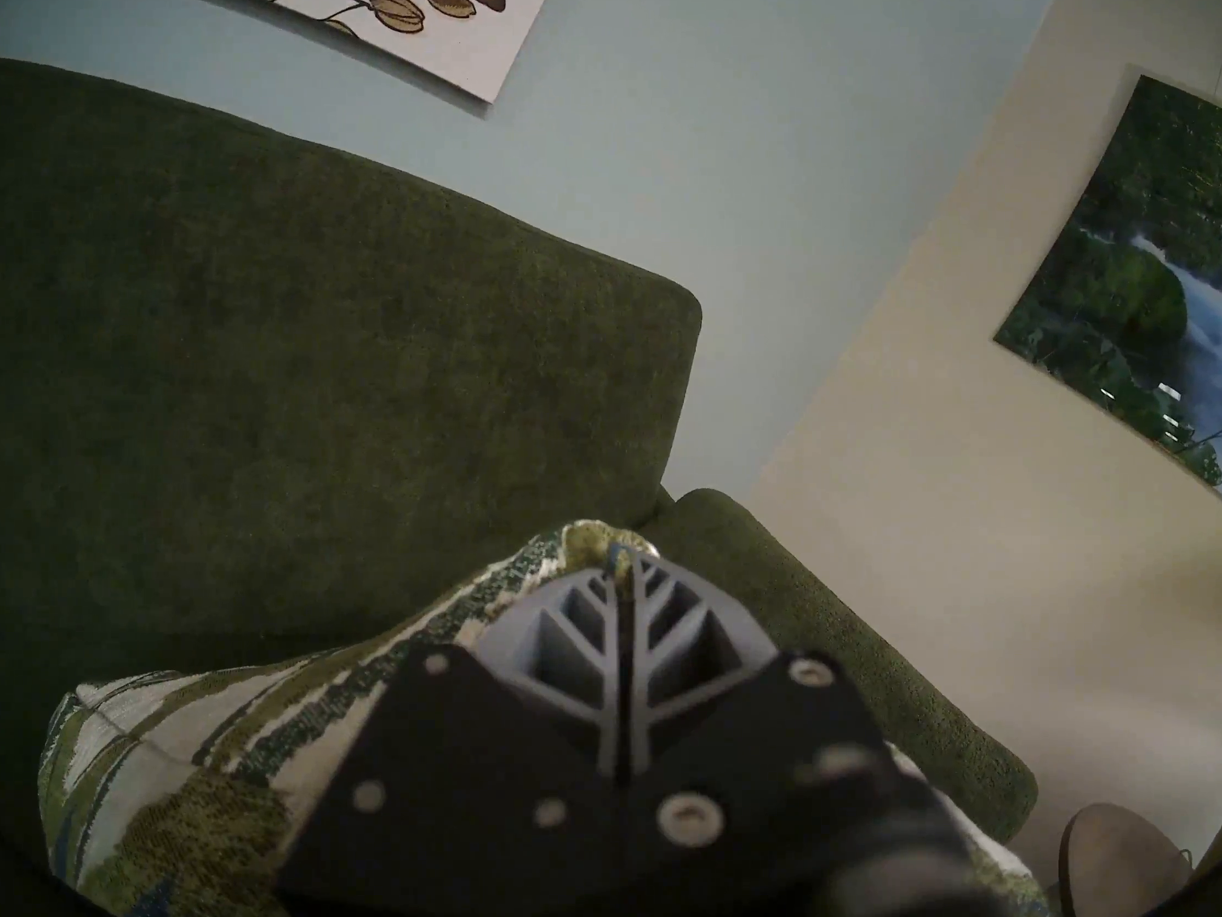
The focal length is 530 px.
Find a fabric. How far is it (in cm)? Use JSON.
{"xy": [703, 531], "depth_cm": 59.0}
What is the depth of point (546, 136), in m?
0.792
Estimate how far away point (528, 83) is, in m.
0.734
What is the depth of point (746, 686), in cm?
7.5
